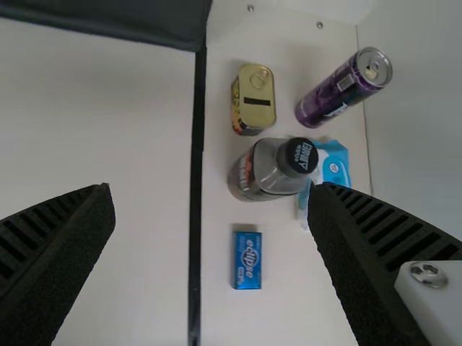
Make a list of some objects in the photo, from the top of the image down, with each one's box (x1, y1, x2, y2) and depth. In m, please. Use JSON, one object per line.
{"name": "purple drink can", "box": [295, 47, 393, 128], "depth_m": 0.354}
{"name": "clear plastic bottle", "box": [227, 138, 318, 202], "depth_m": 0.306}
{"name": "blue white wipes packet", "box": [296, 140, 352, 231], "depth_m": 0.429}

